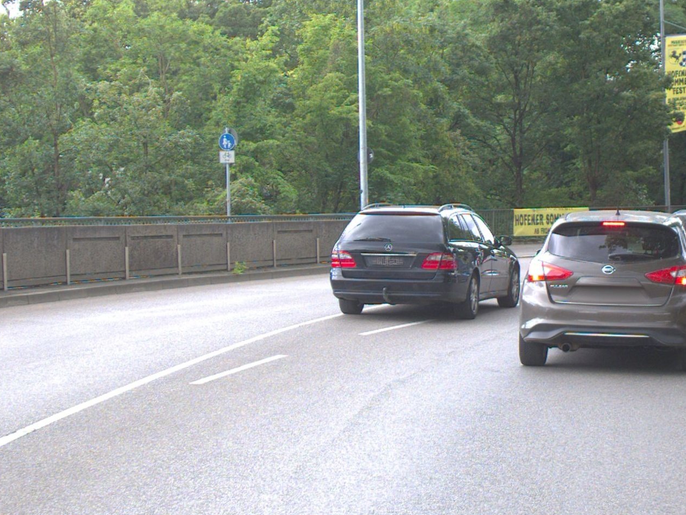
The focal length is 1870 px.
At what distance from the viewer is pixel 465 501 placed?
10.1 metres

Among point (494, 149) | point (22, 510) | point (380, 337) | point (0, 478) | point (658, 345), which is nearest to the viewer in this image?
point (22, 510)

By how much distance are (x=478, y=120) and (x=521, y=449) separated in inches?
2060

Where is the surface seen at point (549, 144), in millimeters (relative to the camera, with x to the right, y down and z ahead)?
(7406, -4056, 67162)

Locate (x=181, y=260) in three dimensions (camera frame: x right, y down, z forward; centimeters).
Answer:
(-277, 4, 3193)

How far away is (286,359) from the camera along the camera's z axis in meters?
18.4

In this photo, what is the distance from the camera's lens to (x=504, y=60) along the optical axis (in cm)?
6457

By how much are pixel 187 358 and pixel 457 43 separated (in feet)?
135

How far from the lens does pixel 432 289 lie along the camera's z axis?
911 inches

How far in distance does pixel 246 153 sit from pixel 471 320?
2281cm

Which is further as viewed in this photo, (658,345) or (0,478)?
(658,345)

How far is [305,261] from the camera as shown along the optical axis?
122 ft

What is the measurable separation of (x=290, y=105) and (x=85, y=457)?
4570 cm

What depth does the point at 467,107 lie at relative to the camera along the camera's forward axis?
6034 cm

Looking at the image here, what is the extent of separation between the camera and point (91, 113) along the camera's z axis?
53.6 meters

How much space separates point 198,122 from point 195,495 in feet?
155

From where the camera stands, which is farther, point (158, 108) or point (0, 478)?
point (158, 108)

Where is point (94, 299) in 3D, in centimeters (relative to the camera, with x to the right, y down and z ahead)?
(-363, 61, 2725)

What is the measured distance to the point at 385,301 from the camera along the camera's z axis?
76.5 feet

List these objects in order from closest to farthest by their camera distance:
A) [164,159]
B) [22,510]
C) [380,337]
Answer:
[22,510] → [380,337] → [164,159]

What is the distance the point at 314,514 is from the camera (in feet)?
31.1

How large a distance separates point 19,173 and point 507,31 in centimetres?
2096

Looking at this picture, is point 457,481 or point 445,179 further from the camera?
point 445,179
